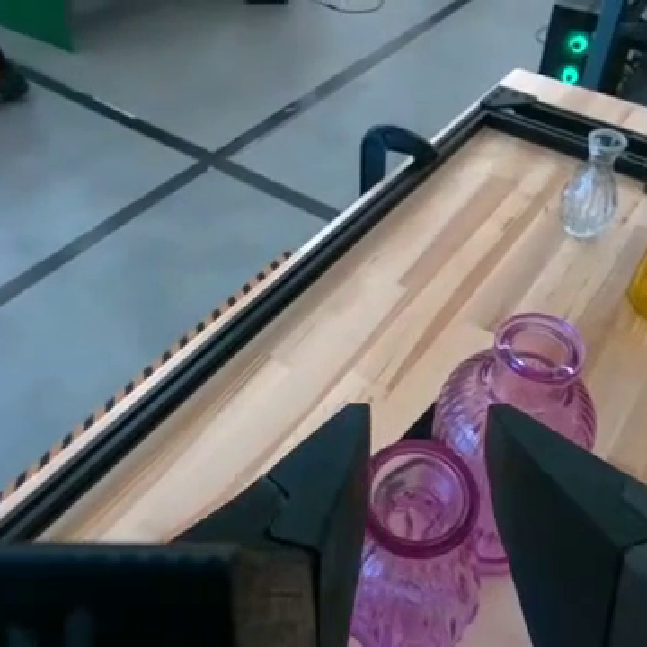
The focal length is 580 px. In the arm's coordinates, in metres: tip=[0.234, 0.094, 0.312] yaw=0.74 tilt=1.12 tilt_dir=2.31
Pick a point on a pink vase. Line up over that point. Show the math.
Pink vase: at (412, 522)
Where the gripper would land: (418, 578)
Offset right in the picture ≈ -0.001 m
Offset up in the picture ≈ 0.016 m
Picture right, in the arm's axes = (cos(yaw), sin(yaw)) = (cos(0.74), sin(0.74)) = (0.738, 0.674)
Picture up, in the arm's axes = (-sin(yaw), cos(yaw)) = (-0.674, 0.738)
Move = offset right · picture right + offset up · picture up = -0.001 · (0.738, 0.674) + 0.016 · (-0.674, 0.738) = (-0.012, 0.011) m
Target = tip + move = (0.234, 0.094) + (-0.012, 0.011) = (0.222, 0.105) m
Distance to move = √((-0.012)² + 0.011²) = 0.016 m
Lined up already (within 0.02 m)? 0.016 < 0.02, so yes
